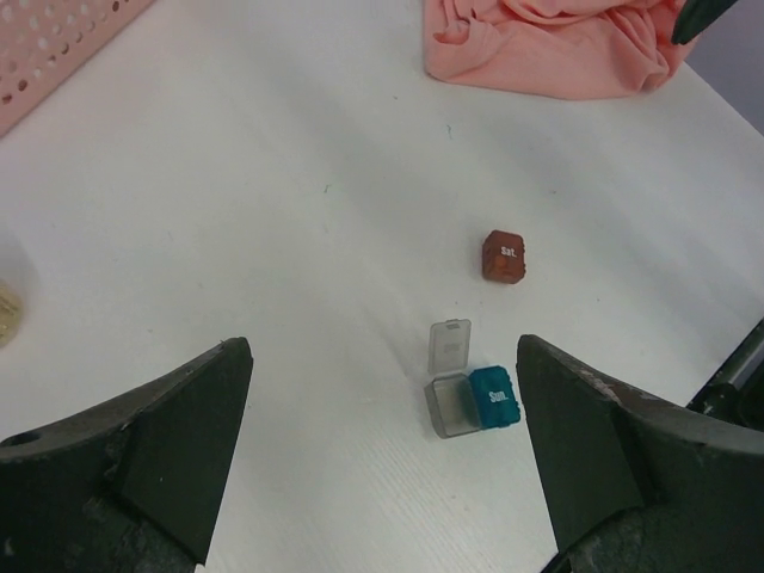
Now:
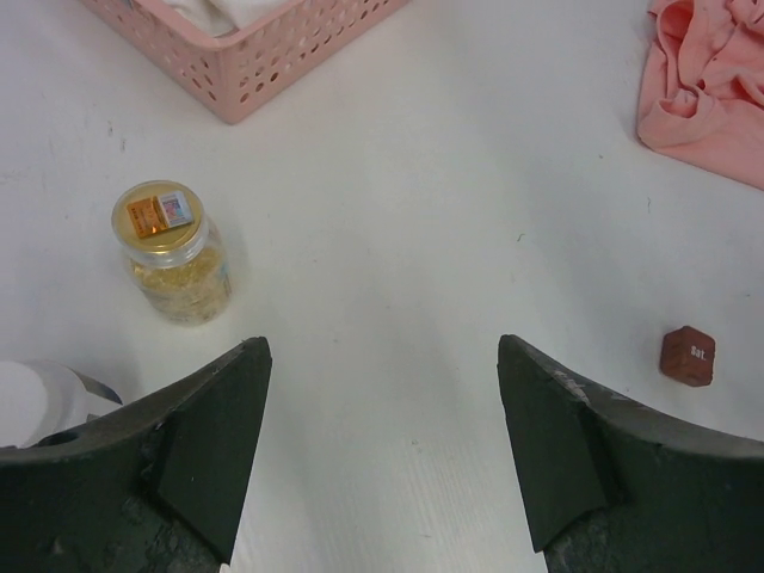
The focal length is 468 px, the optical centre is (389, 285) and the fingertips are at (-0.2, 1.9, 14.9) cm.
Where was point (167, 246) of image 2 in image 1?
out of view
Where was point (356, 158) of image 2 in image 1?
[139, 150]
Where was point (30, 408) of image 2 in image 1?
out of view
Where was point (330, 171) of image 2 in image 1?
[113, 169]
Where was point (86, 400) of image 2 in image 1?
out of view
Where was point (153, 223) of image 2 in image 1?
out of view
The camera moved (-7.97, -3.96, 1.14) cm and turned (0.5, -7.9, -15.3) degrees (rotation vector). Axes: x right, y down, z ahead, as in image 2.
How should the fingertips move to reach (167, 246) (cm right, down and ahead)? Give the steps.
Match in image 1: out of view, so can't triangulate
Depth by eye ≈ 21.0 cm
Right of the camera = (x - centre x) · depth / focal length = (167 - 389) · 21.0 / 468 = -10.0 cm
Down from the camera = (y - centre y) · depth / focal length = (246 - 285) · 21.0 / 468 = -1.8 cm
Offset = (right, down, depth) - fingertips = (-10.0, -1.8, 21.0) - (-0.2, 1.9, 14.9) = (-9.8, -3.7, 6.1) cm
Between the fingers? no
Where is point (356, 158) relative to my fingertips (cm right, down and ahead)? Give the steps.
Match in image 1: (139, 150)
Lens distortion: small
Corrected for the turn = (139, 150) rotated by (-0.5, 7.9, 15.3) degrees = (257, 112)
Parallax in x = 257 - 356 = -99 px
Pixels from centre = 257 - 389 = -132 px
Depth = (focal length · move right - pixels from centre · move ahead) / parallax = (468 · (-7.97) - (-132) · 1.14) / (-99) = (-3729.96 - (-150.48)) / (-99) = -3579.48 / (-99) = 36.2 cm
Right of the camera = (x - centre x) · depth / focal length = (356 - 389) · 36.2 / 468 = -2.6 cm
Down from the camera = (y - centre y) · depth / focal length = (158 - 285) · 36.2 / 468 = -9.8 cm
Offset = (right, down, depth) - fingertips = (-2.6, -9.8, 36.2) - (-0.2, 1.9, 14.9) = (-2.4, -11.7, 21.3) cm
Between the fingers? no
